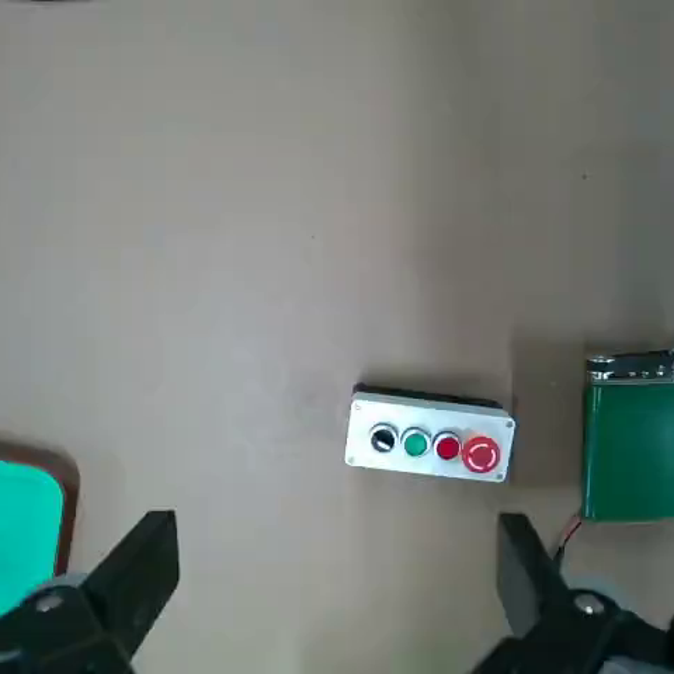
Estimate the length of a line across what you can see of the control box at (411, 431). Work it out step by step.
Real span ≈ 17.0 cm
Endpoints: (348, 424), (511, 444)
Span in the image = √((511 - 348)² + (444 - 424)²) = 164 px
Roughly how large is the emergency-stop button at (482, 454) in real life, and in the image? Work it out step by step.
Real span ≈ 3.7 cm
Endpoints: (462, 454), (499, 454)
Span in the image = 499 - 462 = 37 px
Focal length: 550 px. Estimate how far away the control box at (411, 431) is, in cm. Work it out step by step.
Distance from the camera = focal length · real span / span in the image = 550 · 17.0 / 164 = 57.0 cm
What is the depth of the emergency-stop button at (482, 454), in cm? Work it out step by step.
Distance from the camera = focal length · real span / span in the image = 550 · 3.7 / 37 = 55.0 cm
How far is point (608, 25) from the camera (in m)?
0.559
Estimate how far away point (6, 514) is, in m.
0.626
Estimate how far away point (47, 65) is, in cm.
55.3
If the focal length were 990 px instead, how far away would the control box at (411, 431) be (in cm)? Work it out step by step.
Distance from the camera = focal length · real span / span in the image = 990 · 17.0 / 164 = 102.6 cm
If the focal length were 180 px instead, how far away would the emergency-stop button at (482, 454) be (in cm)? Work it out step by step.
Distance from the camera = focal length · real span / span in the image = 180 · 3.7 / 37 = 18.0 cm
